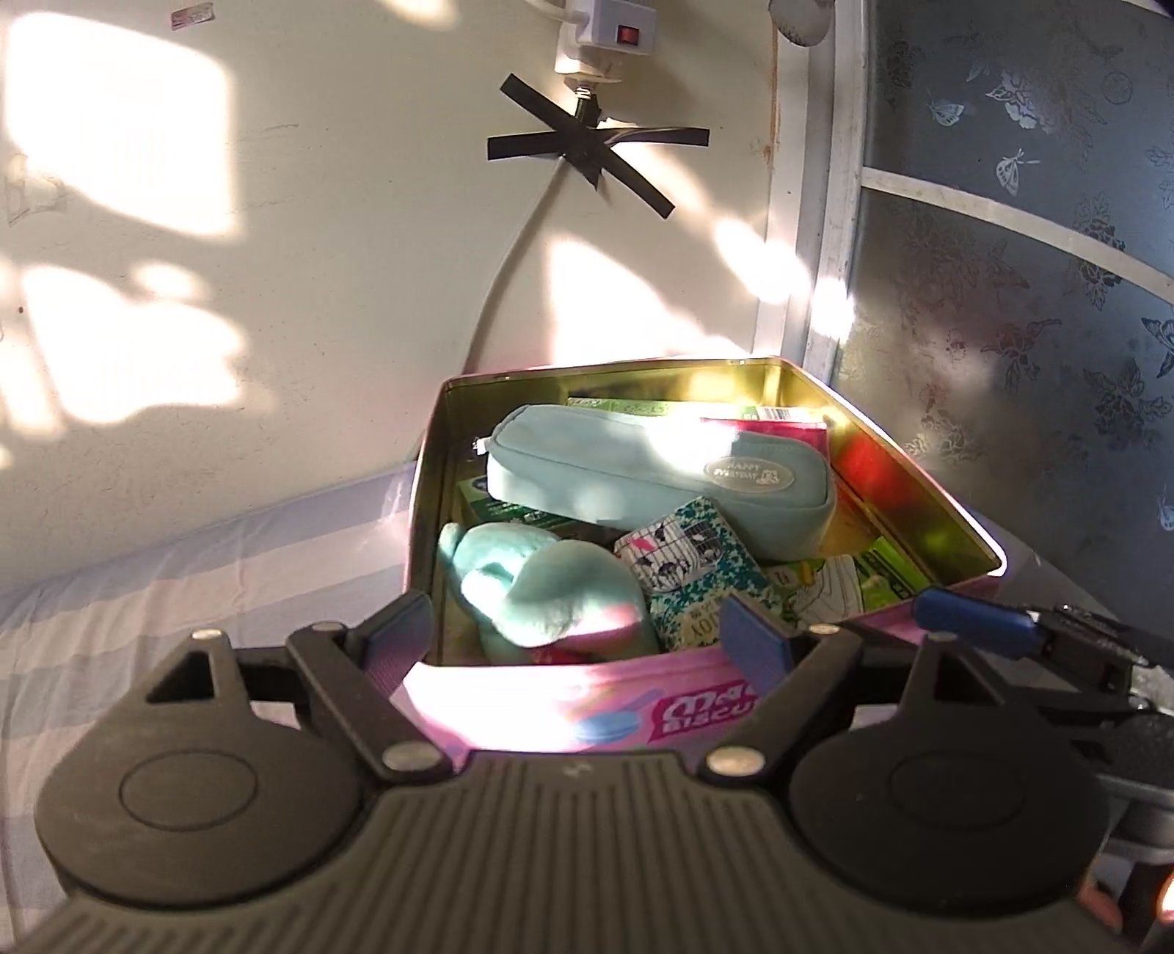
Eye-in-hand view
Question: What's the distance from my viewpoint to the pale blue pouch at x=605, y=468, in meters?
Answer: 0.320 m

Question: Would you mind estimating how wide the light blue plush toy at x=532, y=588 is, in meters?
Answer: 0.080 m

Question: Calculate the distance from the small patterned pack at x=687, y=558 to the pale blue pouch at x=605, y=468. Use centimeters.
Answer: 8.3 cm

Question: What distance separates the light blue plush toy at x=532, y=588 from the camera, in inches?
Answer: 8.4 in

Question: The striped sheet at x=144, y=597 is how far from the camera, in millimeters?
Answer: 293 mm

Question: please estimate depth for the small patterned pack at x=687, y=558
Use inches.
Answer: 10.2 in

